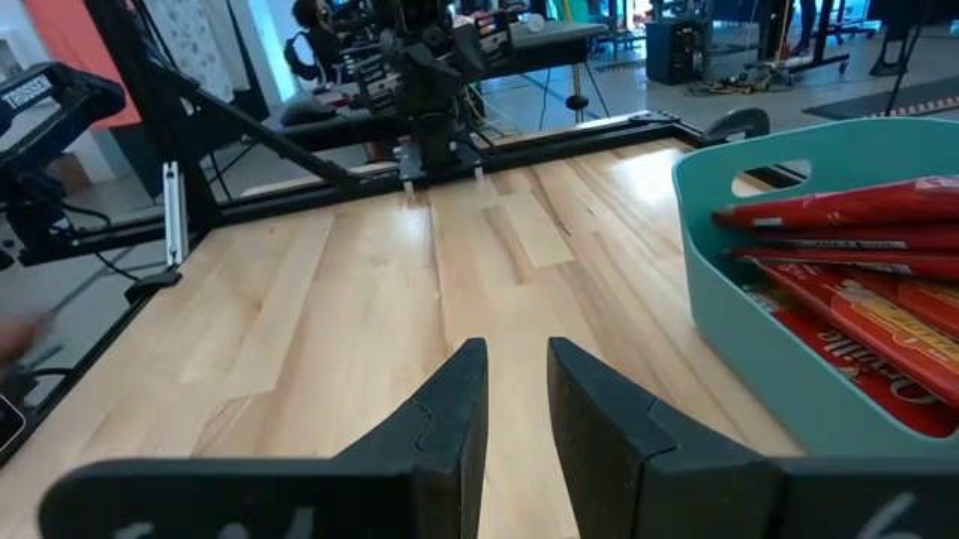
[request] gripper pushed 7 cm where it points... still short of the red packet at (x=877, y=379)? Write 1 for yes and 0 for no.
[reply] 1
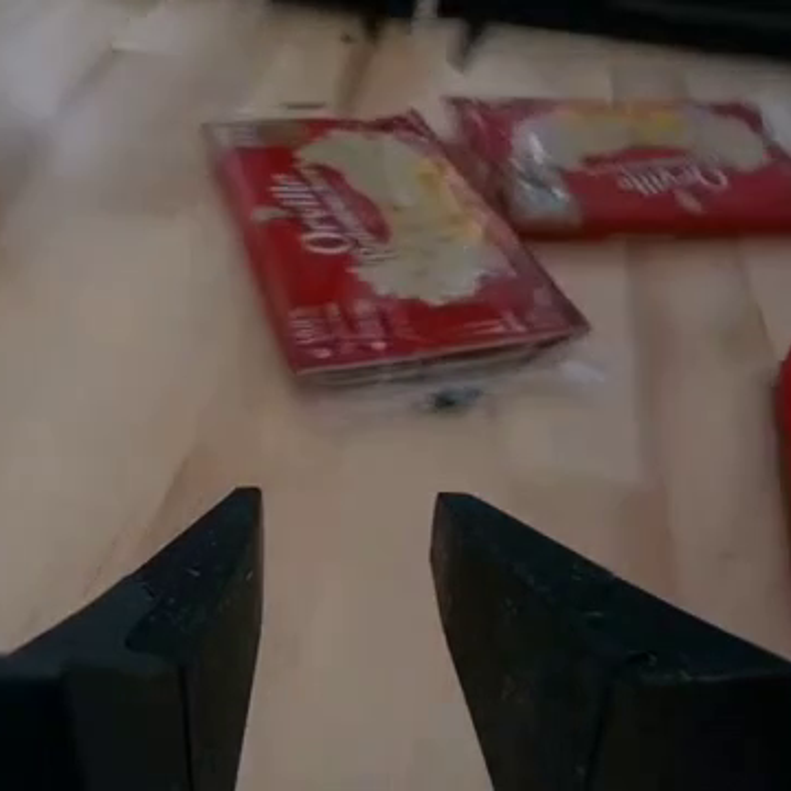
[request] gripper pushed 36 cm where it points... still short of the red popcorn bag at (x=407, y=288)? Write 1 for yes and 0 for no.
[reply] 0
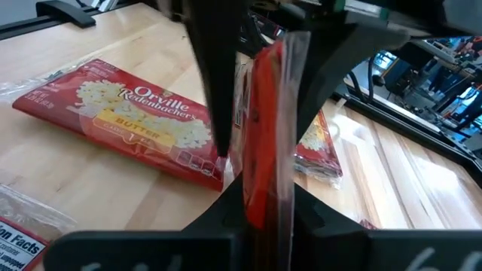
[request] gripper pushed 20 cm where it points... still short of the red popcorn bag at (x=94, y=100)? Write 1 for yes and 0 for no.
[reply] 0
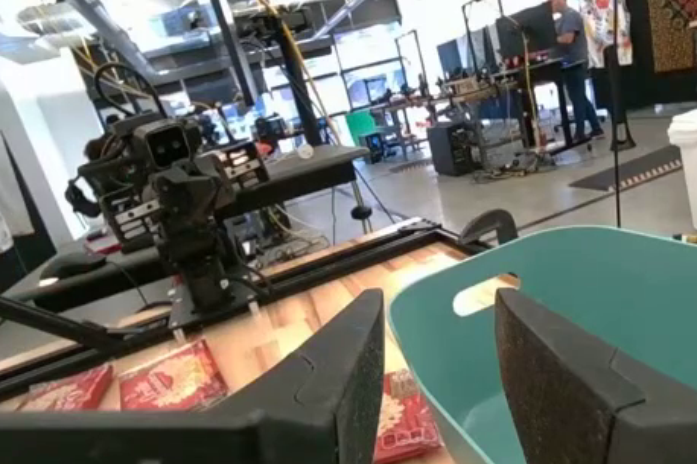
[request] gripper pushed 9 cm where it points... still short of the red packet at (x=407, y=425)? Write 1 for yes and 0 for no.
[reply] 1
